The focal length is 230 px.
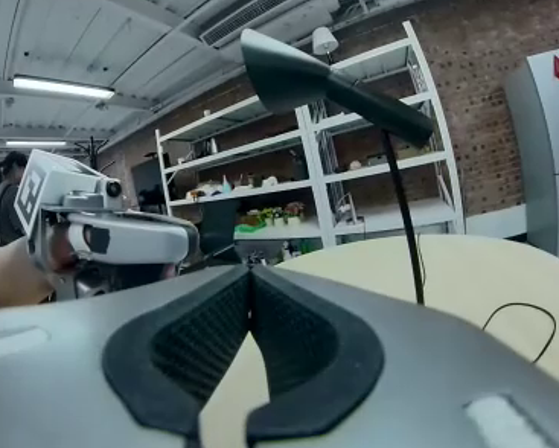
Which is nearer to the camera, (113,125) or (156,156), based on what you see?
(156,156)

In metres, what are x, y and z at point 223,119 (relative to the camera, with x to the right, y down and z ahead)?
(-0.586, -1.078, 2.166)

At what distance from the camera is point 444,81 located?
161.2 centimetres

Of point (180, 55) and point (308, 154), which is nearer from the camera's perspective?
point (308, 154)

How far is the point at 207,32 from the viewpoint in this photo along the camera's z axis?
157.4cm

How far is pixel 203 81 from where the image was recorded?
8.616ft

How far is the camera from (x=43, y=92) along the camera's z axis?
5.714 feet

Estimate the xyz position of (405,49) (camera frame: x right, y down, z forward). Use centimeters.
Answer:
(99.6, -120.6, 127.8)

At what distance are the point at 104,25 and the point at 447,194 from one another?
3.451 m

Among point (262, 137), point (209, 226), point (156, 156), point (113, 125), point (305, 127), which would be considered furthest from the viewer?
point (113, 125)

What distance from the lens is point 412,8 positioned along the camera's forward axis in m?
1.455

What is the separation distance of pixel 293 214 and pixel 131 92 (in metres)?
3.050

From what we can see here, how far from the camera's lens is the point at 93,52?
1518 mm

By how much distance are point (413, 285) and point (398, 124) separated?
0.534 m

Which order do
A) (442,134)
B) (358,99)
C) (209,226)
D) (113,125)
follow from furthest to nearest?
(113,125) > (209,226) > (442,134) > (358,99)

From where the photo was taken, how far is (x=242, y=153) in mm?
2179

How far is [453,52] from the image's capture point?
1470 mm

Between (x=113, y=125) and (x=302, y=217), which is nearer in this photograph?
(x=302, y=217)

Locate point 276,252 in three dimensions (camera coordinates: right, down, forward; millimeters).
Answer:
(-31, 310, 2586)

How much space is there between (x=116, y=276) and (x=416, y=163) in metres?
1.696

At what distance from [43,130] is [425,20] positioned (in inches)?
246.47

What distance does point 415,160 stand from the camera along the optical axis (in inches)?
56.28

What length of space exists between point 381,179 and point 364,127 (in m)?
0.519
